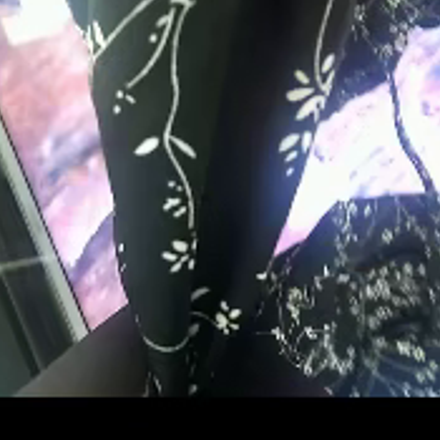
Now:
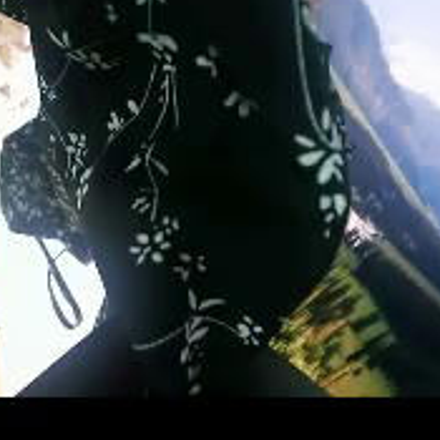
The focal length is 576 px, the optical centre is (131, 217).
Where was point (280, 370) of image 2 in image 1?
on the gripper
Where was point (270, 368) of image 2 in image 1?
on the gripper
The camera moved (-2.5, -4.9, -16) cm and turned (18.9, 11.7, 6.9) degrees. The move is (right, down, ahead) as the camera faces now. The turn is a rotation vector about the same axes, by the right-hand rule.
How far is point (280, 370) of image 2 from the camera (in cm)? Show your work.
Same point in image 1: it moves with the camera, so can't triangulate
Depth ≈ 11.2 cm
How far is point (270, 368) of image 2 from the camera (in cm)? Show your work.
Same point in image 1: it moves with the camera, so can't triangulate
Depth ≈ 11.3 cm
